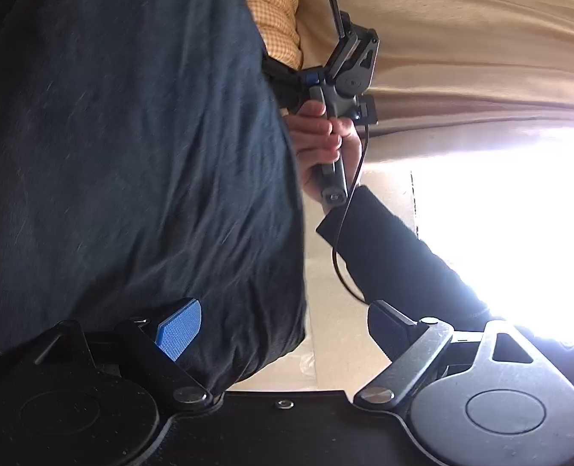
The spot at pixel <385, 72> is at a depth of 816mm.
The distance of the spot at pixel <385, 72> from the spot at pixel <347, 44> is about 618mm.
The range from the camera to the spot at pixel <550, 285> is 927mm.
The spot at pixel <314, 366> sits 1127mm from the camera.
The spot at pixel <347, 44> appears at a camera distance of 302mm.
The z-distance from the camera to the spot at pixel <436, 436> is 46mm.
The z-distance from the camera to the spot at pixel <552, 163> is 840mm.
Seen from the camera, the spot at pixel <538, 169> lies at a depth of 876mm.
